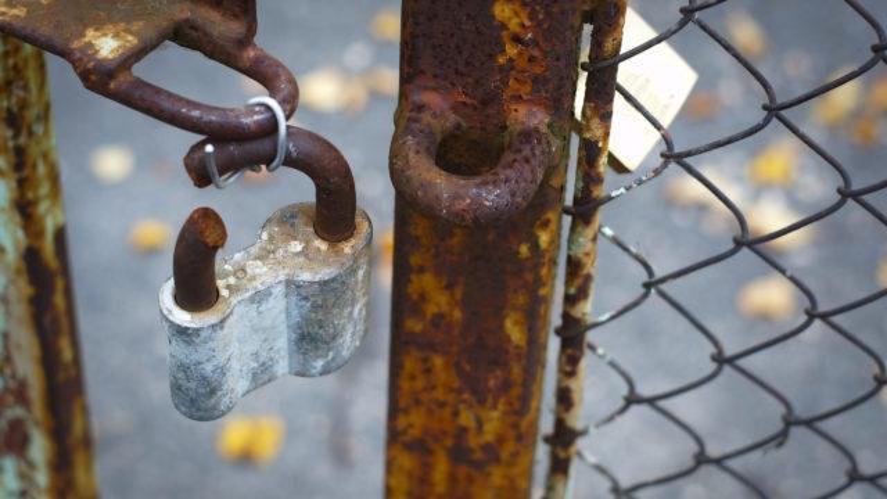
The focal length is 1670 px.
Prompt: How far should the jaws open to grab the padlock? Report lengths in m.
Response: 0.063 m

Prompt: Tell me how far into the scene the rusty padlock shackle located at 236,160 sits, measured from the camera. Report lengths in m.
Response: 0.469 m

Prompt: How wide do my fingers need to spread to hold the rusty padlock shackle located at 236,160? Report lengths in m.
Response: 0.057 m

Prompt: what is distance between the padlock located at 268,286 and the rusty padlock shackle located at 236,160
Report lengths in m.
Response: 0.050 m

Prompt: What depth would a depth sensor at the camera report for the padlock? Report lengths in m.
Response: 0.503 m

